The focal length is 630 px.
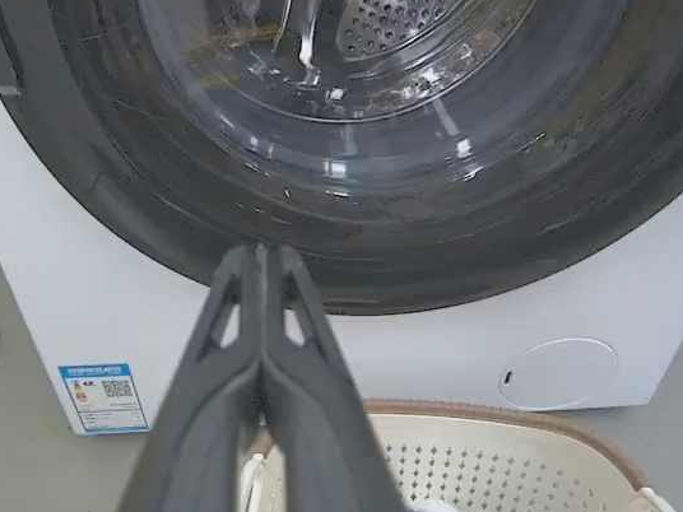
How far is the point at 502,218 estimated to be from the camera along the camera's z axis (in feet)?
1.509

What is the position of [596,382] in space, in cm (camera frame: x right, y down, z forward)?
(25.1, 12.6, 65.2)

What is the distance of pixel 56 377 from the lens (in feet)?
1.913

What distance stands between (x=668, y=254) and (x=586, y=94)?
0.193 metres

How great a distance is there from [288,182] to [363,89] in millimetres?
92

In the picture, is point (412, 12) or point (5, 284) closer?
point (412, 12)

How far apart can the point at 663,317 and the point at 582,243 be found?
7.37 inches

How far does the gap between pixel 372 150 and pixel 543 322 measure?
23.4cm

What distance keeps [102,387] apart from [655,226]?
516mm

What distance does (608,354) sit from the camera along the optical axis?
624 millimetres

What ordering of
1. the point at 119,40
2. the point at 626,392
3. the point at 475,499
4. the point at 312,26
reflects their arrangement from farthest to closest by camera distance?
the point at 626,392 > the point at 475,499 > the point at 312,26 > the point at 119,40

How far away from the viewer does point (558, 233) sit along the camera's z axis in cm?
46.4

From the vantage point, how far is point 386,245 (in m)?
0.470

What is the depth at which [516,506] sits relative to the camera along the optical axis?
21.80 inches

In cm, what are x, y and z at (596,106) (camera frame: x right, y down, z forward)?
(16.6, -9.8, 42.1)

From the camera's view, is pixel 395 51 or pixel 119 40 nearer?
pixel 119 40

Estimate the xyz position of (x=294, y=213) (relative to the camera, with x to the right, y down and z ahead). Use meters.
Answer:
(-0.036, -0.031, 0.459)

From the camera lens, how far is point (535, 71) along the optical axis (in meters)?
0.457

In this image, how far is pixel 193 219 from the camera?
0.442m

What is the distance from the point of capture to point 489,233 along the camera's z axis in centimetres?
46.6

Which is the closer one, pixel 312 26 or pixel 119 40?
pixel 119 40

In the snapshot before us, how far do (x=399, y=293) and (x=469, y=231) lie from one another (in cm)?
7.2

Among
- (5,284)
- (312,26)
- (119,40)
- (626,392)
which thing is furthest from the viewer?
(5,284)
